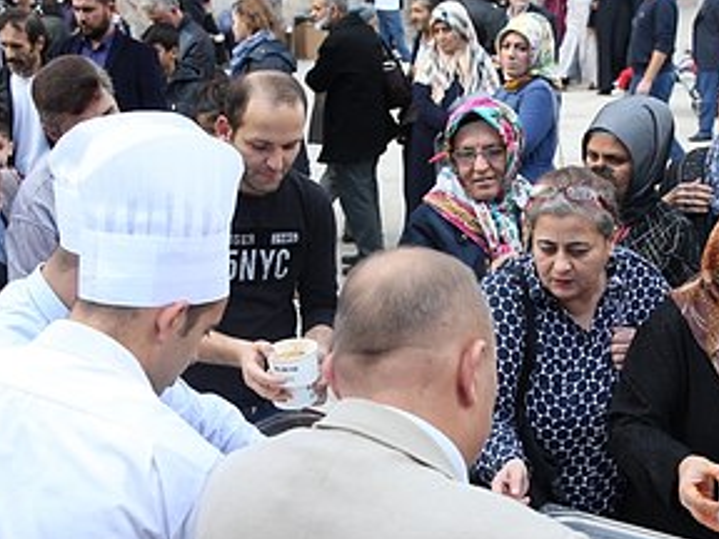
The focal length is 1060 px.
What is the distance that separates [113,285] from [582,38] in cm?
1440

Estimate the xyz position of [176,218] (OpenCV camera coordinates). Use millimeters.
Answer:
(-297, -81, 1762)

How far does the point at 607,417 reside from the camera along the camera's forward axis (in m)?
2.68

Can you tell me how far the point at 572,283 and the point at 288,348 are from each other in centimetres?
76

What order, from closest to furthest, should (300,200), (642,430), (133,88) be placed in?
(642,430) < (300,200) < (133,88)

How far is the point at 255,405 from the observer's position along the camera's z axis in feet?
11.4

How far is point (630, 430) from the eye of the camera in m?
2.58

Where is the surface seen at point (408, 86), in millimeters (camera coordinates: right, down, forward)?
(345, -1256, 7475)

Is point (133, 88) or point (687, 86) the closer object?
point (133, 88)

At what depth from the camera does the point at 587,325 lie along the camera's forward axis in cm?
284

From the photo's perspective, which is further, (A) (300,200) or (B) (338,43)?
(B) (338,43)

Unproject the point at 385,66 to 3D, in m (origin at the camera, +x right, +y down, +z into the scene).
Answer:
(0.18, -1.35, 7.28)

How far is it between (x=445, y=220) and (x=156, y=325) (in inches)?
93.1

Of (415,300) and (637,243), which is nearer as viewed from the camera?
(415,300)

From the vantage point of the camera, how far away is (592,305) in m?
2.84

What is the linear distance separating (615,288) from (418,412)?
1.64m

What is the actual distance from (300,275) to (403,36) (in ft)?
48.1

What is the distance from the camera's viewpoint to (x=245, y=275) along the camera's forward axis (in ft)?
11.1

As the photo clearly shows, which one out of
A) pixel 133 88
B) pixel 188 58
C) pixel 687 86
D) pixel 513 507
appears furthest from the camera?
pixel 687 86

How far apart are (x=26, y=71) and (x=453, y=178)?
3101 millimetres

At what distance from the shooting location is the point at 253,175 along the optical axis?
3.28 m

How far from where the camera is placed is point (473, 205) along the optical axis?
4.05 m

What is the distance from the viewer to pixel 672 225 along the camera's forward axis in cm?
379
